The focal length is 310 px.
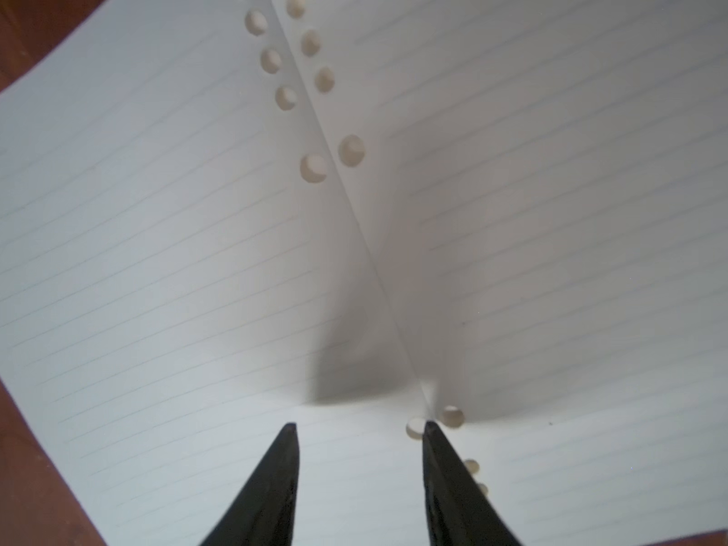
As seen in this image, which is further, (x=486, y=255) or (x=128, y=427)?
(x=128, y=427)

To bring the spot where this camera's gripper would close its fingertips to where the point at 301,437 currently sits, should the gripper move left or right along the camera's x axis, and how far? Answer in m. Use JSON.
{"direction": "left", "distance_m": 0.025}

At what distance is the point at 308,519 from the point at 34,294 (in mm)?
129

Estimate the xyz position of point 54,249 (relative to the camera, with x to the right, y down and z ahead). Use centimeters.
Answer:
(-10.7, -0.8, 10.8)

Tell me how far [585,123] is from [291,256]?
92 millimetres

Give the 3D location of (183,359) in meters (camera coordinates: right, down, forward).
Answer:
(-0.065, 0.029, 0.112)

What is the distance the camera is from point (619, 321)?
0.304 ft

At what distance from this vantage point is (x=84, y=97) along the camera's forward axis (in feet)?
0.314

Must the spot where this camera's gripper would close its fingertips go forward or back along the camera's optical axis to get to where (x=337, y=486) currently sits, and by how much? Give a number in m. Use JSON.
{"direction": "forward", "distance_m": 0.021}

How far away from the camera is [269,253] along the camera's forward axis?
9.9cm

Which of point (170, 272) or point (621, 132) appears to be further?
point (170, 272)

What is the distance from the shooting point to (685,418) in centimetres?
9.7

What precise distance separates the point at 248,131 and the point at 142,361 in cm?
8.6

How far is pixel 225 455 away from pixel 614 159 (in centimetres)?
15.9

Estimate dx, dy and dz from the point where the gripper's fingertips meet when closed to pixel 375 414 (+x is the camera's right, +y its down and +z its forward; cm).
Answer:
(0.2, -0.3, 1.3)

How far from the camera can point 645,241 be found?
0.087 metres

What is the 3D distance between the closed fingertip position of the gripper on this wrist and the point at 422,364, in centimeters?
2.9

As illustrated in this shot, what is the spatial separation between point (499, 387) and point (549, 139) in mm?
73

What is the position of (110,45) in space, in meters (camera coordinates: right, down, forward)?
(-0.075, -0.063, 0.092)

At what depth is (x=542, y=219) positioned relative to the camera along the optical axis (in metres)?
0.089

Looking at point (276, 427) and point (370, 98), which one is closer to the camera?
point (370, 98)

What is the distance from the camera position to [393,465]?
112 mm

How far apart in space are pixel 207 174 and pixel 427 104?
0.226 ft

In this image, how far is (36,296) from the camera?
0.113 meters

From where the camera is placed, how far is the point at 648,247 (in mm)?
87
